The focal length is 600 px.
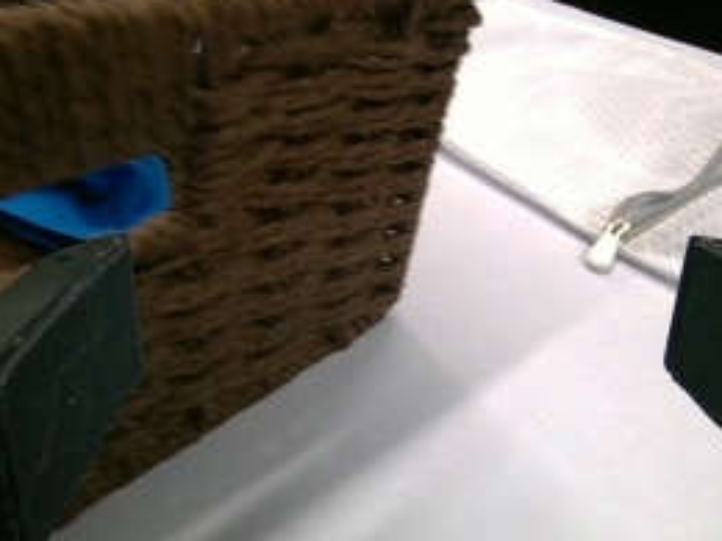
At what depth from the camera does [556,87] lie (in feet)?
1.338

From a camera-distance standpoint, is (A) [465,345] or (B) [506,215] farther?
(B) [506,215]

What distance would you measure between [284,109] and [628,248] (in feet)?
0.647

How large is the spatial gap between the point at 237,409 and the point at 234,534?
0.037 meters

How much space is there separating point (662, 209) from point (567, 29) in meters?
0.287

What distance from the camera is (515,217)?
0.286 meters

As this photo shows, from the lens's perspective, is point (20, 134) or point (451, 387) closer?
point (20, 134)

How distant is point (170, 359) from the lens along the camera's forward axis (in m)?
0.148

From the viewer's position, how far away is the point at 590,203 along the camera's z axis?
0.298 m

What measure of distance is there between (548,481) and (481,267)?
9.9 centimetres

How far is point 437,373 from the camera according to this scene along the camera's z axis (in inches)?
8.15

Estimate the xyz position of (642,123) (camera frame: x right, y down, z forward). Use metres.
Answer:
(0.175, -0.092, 0.377)

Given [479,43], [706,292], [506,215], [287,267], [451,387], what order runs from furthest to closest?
[479,43]
[506,215]
[451,387]
[287,267]
[706,292]

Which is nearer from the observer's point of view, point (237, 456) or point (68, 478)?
point (68, 478)

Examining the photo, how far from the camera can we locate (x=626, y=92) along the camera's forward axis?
1.349 feet

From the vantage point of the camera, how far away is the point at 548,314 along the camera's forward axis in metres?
0.235

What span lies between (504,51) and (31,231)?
0.369 meters

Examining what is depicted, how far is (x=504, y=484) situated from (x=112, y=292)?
13.3 cm

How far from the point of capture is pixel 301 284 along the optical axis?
0.171 m

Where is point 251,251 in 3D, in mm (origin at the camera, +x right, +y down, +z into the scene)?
(-28, -5, 152)

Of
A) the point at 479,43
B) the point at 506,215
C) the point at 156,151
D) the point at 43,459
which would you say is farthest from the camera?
the point at 479,43

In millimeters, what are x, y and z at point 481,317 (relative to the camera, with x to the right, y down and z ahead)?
(45, 18, 230)

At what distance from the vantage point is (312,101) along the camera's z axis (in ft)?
0.446
